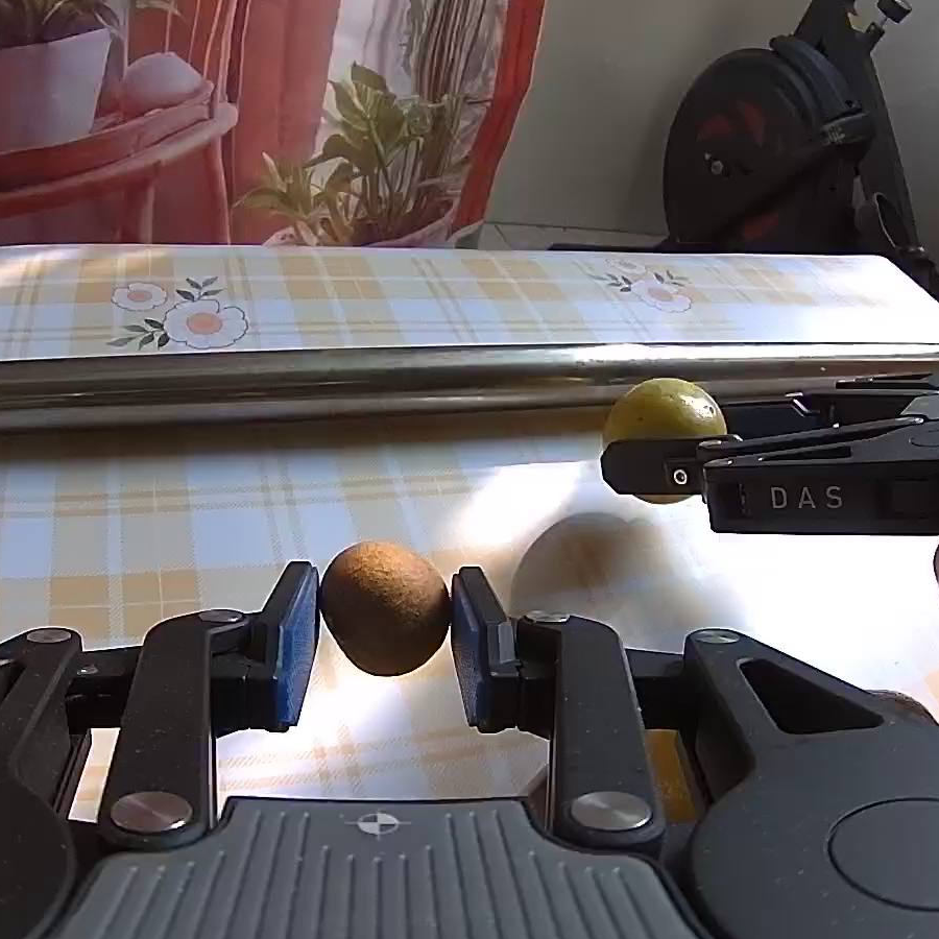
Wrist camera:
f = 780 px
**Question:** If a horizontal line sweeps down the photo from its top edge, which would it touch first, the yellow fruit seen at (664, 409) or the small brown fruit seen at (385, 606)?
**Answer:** the yellow fruit

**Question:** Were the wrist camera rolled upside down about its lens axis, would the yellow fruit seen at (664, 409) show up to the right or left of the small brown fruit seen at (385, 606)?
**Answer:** left

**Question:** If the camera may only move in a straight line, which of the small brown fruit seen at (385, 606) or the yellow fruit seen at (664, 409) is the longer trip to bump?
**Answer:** the yellow fruit

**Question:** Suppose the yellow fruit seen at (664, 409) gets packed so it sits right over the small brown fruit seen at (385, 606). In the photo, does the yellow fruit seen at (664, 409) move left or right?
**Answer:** left

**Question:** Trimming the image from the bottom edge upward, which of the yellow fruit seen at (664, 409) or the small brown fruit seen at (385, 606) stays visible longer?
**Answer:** the yellow fruit

